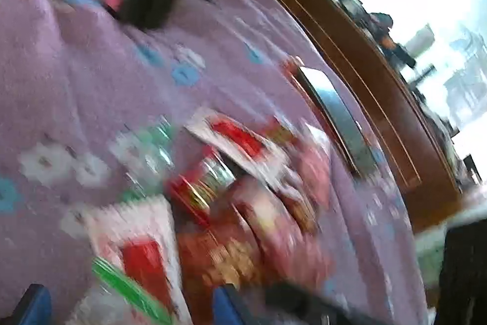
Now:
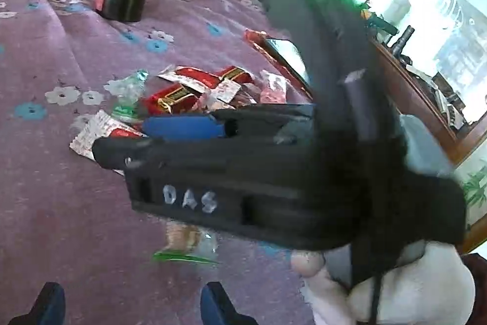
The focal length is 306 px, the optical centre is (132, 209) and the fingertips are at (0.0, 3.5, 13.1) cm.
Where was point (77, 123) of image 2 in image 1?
[66, 223]
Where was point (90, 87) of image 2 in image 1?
[88, 148]
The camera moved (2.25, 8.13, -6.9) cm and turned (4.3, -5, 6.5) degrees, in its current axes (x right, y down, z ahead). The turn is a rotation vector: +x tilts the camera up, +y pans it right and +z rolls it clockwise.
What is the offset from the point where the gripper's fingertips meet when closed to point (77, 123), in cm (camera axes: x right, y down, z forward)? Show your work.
Same point in image 1: (66, 223)
Lens distortion: small
With the camera's turn undone = (66, 223) rotated by (-4.3, 5, -6.5) degrees = (96, 252)
Parallax in y = 252 - 123 = 129 px
Pixels from centre = 252 - 209 = 43 px
Depth = (focal length * move down - pixels from centre * move ahead) / parallax = (306 * 8.13 - 43 * (-6.9)) / 129 = (2487.78 - (-296.7)) / 129 = 2784.48 / 129 = 21.6 cm
Right of the camera: about -4.1 cm
Down from the camera: about -6.4 cm
From the fingertips = (right, down, depth) - fingertips = (-4.1, -6.4, 21.6) - (0.0, 3.5, 13.1) = (-4.1, -9.9, 8.5) cm
Between the fingers? no
